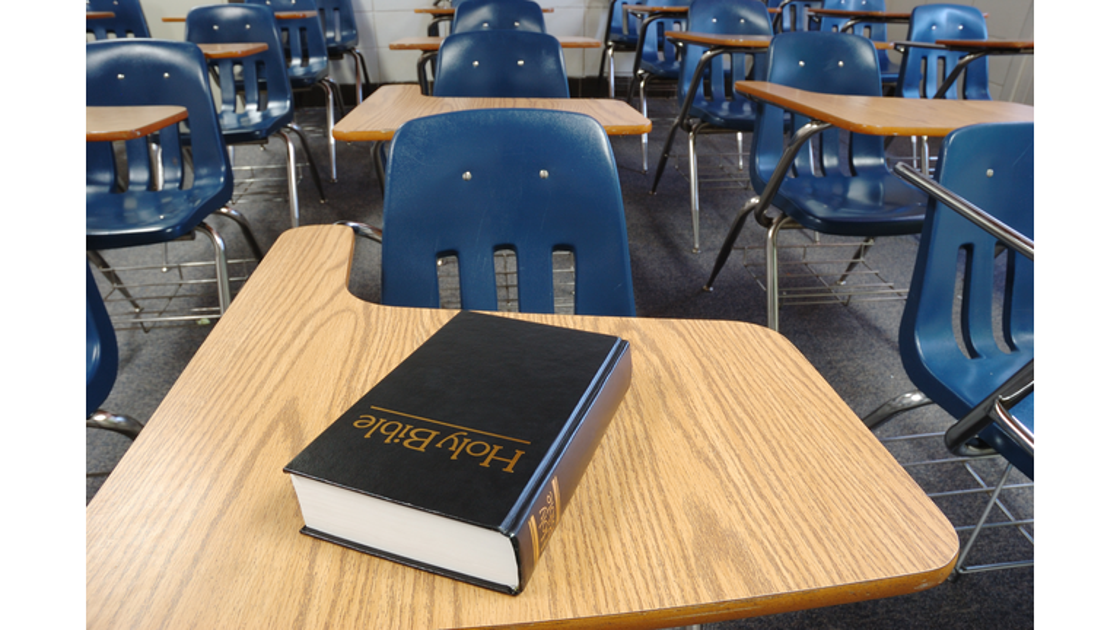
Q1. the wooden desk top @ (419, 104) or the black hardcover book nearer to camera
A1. black hardcover book

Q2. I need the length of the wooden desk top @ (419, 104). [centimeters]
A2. 67.0

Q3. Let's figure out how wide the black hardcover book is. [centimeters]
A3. 15.0

